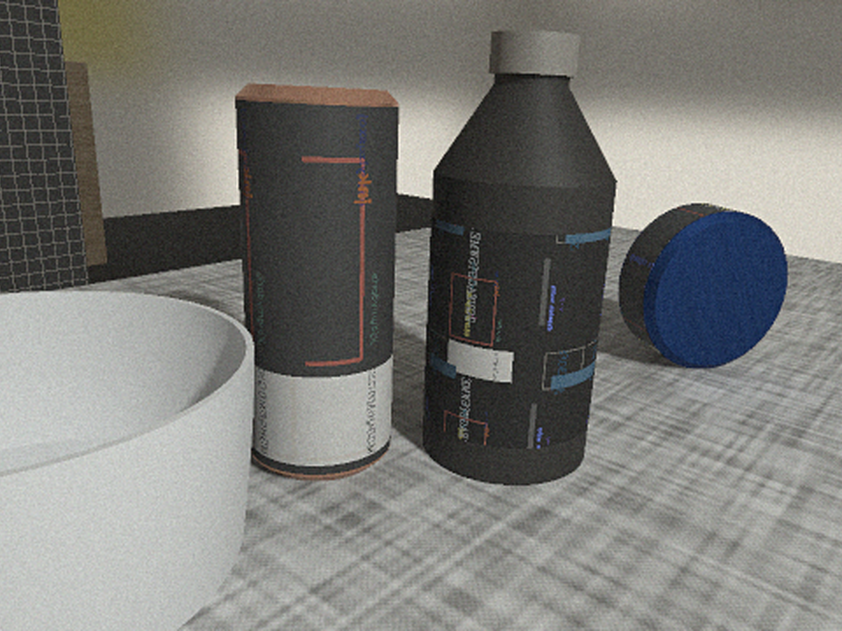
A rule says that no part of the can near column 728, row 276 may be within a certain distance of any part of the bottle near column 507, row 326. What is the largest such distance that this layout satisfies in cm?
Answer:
8cm.
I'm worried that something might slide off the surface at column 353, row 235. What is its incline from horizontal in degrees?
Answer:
90°.
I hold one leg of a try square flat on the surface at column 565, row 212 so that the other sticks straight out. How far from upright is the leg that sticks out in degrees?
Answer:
90°.
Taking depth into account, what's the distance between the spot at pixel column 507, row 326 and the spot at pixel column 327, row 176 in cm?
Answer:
8cm.
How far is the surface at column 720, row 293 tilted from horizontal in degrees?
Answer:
90°.
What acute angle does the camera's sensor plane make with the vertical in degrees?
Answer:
18°.
